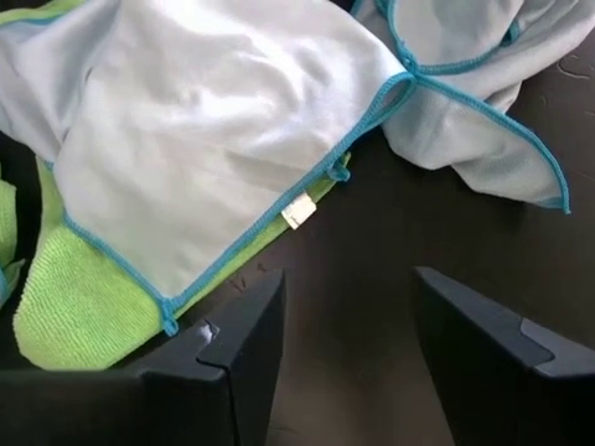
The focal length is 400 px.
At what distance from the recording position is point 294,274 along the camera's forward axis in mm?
269

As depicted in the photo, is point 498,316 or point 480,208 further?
point 480,208

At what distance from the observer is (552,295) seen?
0.802ft

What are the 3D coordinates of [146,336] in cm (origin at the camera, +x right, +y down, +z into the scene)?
(-9.3, 7.1, 25.6)

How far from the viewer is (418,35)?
0.27 meters

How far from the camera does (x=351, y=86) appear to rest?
0.26 metres

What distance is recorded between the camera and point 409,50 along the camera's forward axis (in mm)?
267

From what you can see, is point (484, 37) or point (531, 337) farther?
point (484, 37)

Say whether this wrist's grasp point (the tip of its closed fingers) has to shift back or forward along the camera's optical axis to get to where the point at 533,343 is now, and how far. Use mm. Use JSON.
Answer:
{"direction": "back", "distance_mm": 45}

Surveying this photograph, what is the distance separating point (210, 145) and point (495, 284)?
0.656ft

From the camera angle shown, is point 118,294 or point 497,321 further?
point 118,294

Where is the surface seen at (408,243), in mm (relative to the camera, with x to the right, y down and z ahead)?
(73, 13, 263)

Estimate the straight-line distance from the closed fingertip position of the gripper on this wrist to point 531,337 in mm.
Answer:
48

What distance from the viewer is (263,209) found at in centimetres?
26.3

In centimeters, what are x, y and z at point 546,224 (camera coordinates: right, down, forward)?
(16.2, 0.1, 25.3)

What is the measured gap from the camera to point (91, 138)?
251mm

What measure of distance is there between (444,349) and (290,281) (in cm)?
18.7

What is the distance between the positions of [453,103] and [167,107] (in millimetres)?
173

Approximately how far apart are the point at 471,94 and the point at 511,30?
0.05m

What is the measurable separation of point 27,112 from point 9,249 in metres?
0.09

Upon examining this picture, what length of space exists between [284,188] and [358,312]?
0.305ft

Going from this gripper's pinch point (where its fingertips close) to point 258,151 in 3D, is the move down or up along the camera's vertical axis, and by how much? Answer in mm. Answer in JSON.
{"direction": "up", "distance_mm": 63}

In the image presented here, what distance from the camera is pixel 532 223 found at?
25.4cm

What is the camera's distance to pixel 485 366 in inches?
2.73

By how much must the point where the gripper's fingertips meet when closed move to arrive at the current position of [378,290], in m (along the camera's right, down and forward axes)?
(0.036, 0.026, 0.151)
